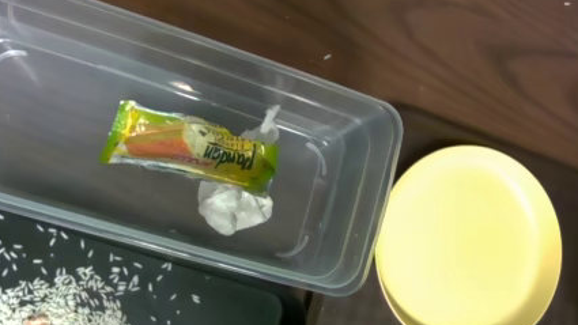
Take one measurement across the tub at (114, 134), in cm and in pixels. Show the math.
Actual size ≈ 15.0 cm
Edge pixels: (87, 232), (148, 18)
Apparent size = √((148 - 87)² + (232 - 18)²) = 223 px
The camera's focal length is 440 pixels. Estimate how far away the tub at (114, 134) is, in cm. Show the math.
Distance = focal length · actual size / apparent size = 440 · 15.0 / 223 = 29.6 cm
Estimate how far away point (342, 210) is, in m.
0.336
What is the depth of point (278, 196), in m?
0.382
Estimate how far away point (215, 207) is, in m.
0.338
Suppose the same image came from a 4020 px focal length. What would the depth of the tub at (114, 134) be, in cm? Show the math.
Distance = focal length · actual size / apparent size = 4020 · 15.0 / 223 = 270.4 cm
